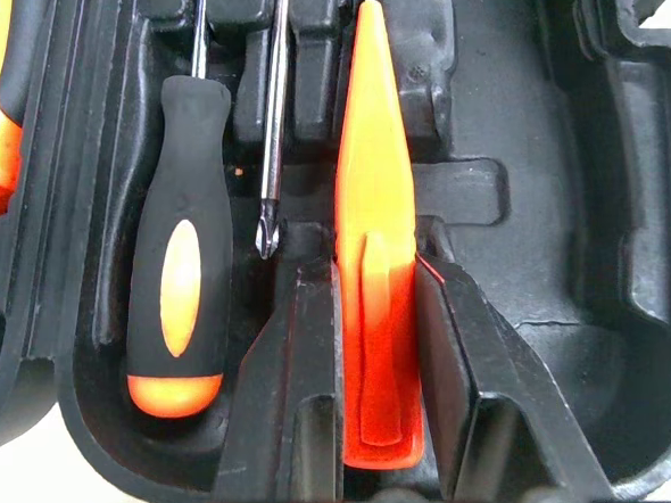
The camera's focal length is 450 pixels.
- Compute the depth of the orange-and-black screwdriver at pixel (x=180, y=280) in camera coordinates. Use centimeters.
= 10.1
- How far is the orange utility knife at pixel (x=374, y=176) to the orange-and-black screwdriver at pixel (x=180, y=280)? Use centimeters.
= 4.9
- Would you say point (x=493, y=41) lies more than 30 cm from where the camera is? Reply YES or NO.
= NO
